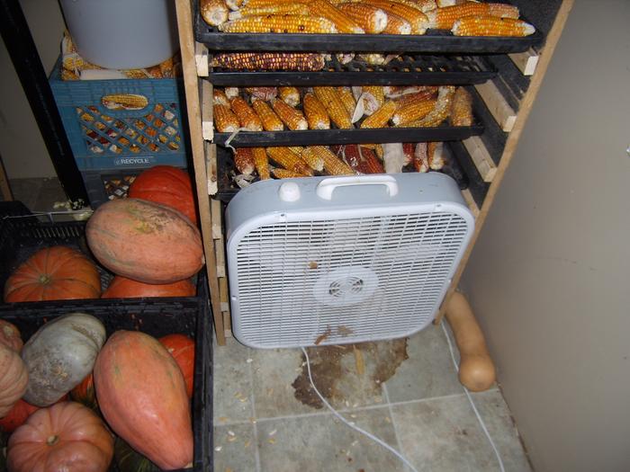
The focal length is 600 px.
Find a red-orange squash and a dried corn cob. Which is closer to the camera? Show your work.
Red-orange squash: at (144, 397), depth ≈ 114.1 cm
Dried corn cob: at (279, 24), depth ≈ 102.1 cm
Depths: 102.1 < 114.1
Answer: dried corn cob
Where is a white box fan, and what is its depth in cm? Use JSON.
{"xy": [343, 257], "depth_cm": 120.1}
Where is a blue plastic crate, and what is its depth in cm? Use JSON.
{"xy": [122, 125], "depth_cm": 153.6}
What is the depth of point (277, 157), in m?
1.309
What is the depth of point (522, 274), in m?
1.379
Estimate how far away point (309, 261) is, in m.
1.192
